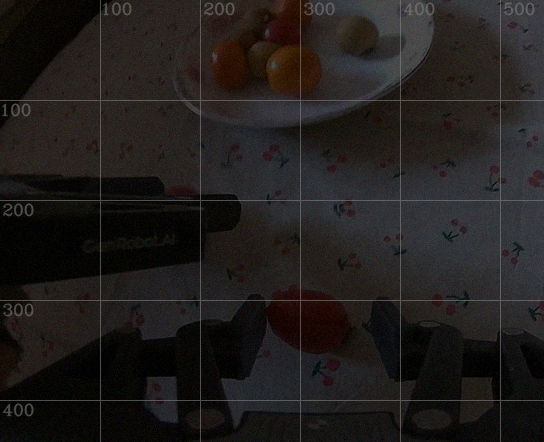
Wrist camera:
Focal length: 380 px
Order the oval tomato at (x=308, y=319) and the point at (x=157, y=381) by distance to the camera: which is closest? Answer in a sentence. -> The closer one is the oval tomato at (x=308, y=319).
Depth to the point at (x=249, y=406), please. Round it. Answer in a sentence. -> The point at (x=249, y=406) sits about 18 centimetres away.
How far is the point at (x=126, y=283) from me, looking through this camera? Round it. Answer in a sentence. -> That's 23 centimetres.
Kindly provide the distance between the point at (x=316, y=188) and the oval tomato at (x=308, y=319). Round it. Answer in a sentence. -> It's about 10 centimetres.
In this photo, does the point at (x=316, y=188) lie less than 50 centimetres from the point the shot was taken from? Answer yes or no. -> Yes
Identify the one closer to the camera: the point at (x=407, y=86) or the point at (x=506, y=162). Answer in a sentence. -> It looks like the point at (x=506, y=162) is nearer.
